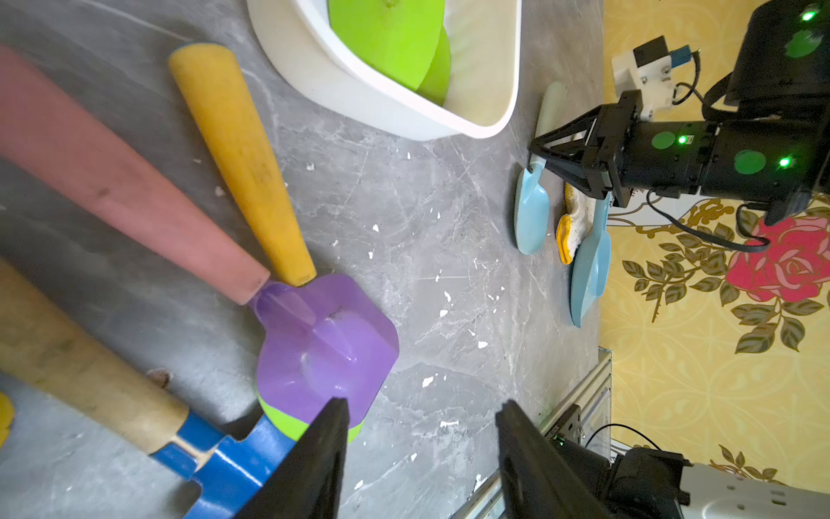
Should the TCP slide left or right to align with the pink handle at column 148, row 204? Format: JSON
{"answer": "left"}
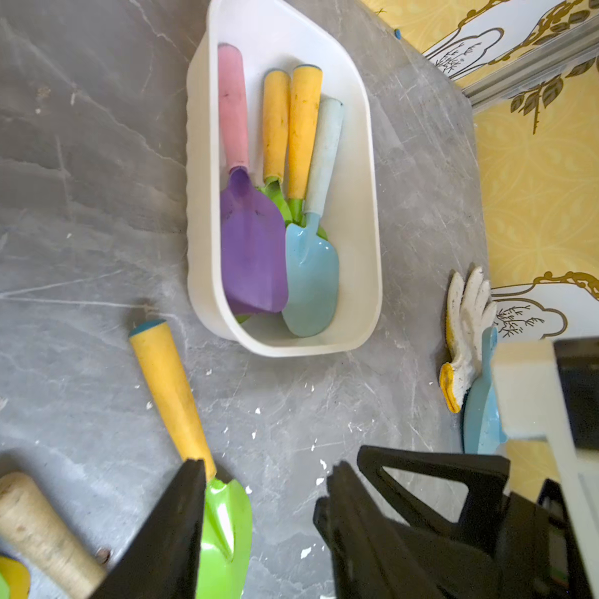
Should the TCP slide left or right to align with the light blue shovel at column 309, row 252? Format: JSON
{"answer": "right"}
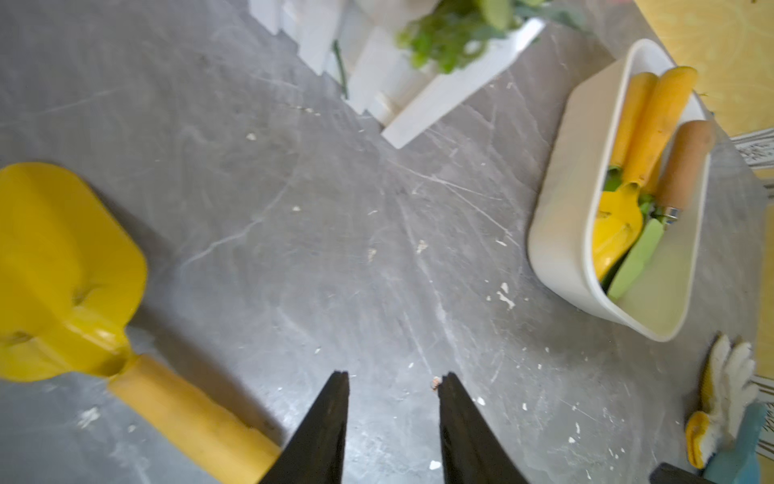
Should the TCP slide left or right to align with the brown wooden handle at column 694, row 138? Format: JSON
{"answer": "right"}
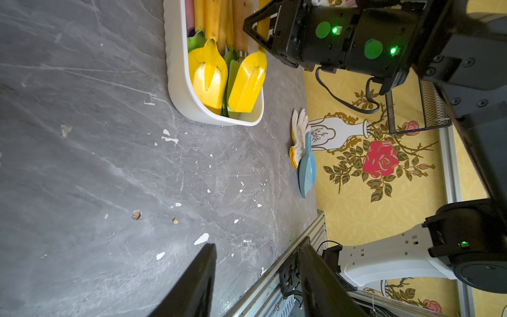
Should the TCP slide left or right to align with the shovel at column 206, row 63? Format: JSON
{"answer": "left"}
